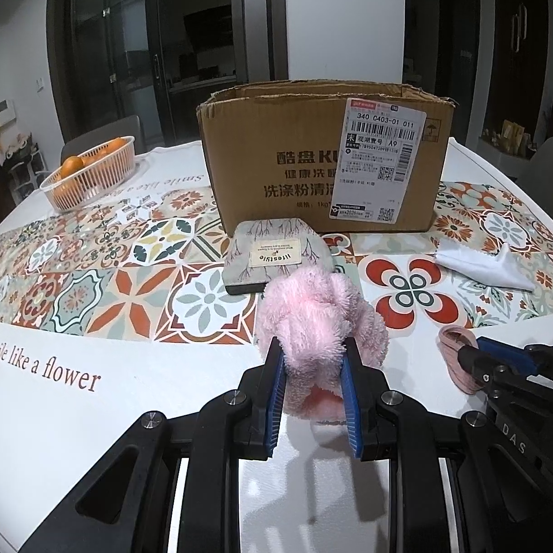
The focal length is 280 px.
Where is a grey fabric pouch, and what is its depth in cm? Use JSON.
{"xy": [271, 257], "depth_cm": 25.4}
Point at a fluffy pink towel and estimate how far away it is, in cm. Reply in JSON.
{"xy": [319, 325], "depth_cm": 9.7}
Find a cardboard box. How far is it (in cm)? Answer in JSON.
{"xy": [323, 161], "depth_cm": 24.2}
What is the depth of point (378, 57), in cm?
107.5
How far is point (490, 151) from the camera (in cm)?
186.0
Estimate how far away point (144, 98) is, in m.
2.224
